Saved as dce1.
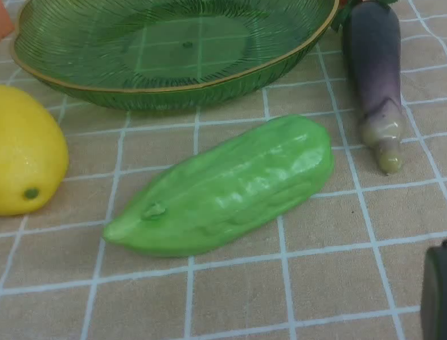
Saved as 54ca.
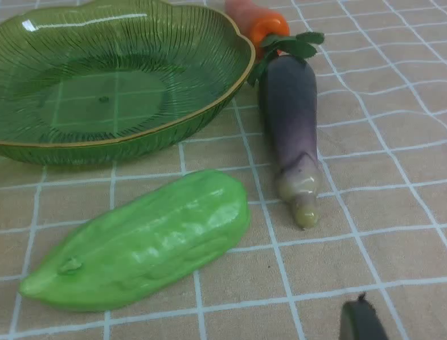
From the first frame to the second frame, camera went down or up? Up.
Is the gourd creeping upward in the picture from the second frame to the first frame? Yes.
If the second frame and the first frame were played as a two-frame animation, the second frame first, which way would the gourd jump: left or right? Right.
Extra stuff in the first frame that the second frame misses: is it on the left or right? Left.
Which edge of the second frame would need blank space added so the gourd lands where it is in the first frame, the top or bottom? Bottom.
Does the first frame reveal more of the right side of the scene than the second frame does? No.
